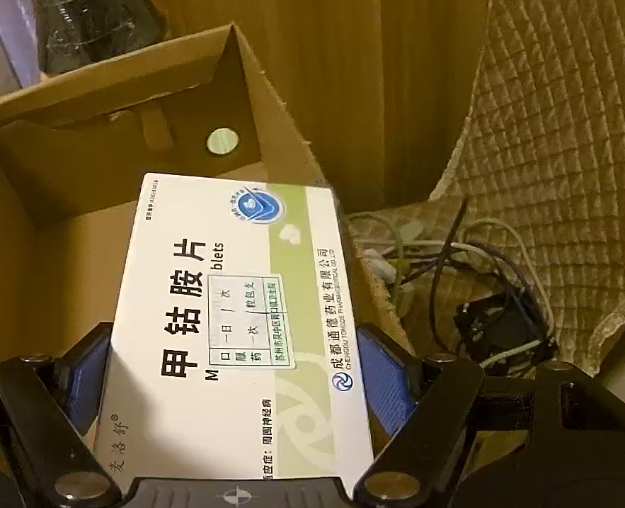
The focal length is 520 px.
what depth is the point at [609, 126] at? around 52.5cm
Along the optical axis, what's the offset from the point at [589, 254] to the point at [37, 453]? around -54.3cm
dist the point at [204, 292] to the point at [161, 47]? around 26.5cm
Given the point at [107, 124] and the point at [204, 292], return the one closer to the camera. the point at [204, 292]
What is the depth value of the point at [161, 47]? around 34.2cm
